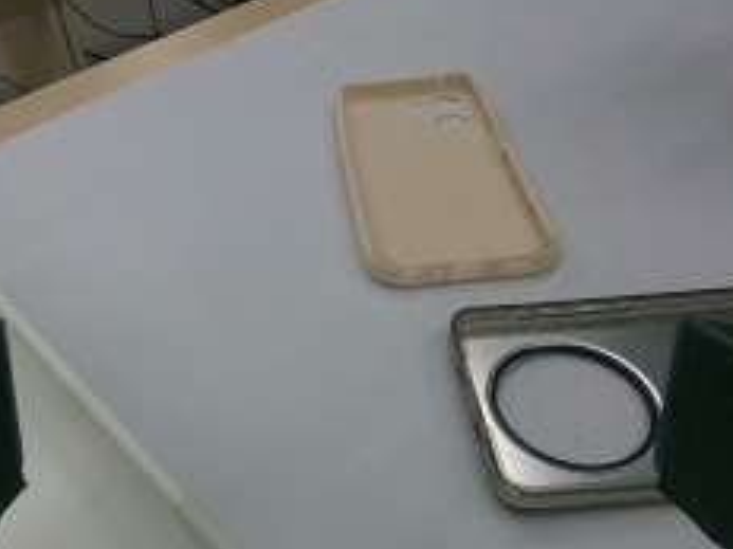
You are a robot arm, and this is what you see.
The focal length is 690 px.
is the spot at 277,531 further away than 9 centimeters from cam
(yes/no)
yes

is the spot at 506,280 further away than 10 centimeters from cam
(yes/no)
yes

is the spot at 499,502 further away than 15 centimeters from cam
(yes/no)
yes

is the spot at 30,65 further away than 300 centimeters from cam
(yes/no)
no

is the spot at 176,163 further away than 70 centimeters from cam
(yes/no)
no

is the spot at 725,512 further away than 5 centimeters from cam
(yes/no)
yes

